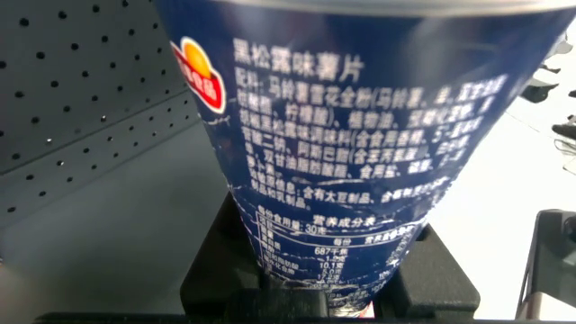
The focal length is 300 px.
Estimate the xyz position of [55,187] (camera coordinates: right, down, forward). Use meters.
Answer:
(-0.222, 0.021, 0.276)

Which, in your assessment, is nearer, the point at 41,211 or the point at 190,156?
the point at 41,211

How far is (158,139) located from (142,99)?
0.06 m

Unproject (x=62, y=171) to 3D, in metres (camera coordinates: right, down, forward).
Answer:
(-0.213, 0.006, 0.273)

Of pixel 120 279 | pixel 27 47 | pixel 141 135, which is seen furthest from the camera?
pixel 141 135

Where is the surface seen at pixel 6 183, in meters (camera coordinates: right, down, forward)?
(-0.232, 0.015, 0.238)

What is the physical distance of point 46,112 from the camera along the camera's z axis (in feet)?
0.77

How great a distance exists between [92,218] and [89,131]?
8.4 centimetres

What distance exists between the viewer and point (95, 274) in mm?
251

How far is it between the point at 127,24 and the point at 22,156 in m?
0.14

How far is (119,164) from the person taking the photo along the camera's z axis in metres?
0.33

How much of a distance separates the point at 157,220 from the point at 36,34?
0.593ft

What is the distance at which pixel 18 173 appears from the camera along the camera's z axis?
241 millimetres

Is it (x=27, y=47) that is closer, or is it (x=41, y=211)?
(x=27, y=47)

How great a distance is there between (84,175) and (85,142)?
0.128 ft

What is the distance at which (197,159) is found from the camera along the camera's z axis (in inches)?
14.25

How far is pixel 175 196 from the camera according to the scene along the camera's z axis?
0.32 metres

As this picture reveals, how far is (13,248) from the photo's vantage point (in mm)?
249

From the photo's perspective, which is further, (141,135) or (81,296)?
(141,135)

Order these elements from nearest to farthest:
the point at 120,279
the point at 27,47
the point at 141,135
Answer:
the point at 27,47
the point at 120,279
the point at 141,135

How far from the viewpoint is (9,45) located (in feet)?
0.63

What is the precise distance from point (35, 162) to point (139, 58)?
12.7 centimetres

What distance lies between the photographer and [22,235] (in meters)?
0.26
